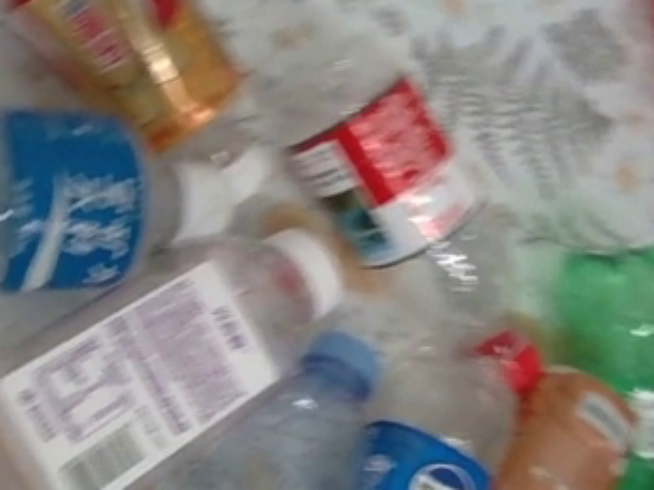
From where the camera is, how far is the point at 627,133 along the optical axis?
549mm

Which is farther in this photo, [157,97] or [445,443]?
[445,443]

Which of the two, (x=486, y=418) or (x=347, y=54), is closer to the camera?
(x=486, y=418)

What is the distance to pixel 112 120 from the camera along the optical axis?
0.29 meters

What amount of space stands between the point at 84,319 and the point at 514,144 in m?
0.29

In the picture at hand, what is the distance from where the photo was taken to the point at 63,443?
0.27m

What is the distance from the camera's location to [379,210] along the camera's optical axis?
35.6cm

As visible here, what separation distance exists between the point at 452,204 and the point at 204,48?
122 mm

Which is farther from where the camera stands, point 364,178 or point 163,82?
point 364,178

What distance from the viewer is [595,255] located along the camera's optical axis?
0.44 metres

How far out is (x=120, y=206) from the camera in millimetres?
277

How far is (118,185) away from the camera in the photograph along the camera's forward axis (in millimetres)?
277

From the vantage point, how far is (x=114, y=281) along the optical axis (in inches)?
11.64

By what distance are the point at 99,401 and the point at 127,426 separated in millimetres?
13

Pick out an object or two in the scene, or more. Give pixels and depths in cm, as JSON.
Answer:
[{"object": "white-labelled bottle", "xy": [135, 388], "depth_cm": 28.7}]

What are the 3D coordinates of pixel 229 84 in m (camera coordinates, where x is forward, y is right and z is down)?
(0.325, -0.038, -0.062)

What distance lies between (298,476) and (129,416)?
0.272ft

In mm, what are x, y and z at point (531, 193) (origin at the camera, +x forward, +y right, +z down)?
(487, 113, -29)
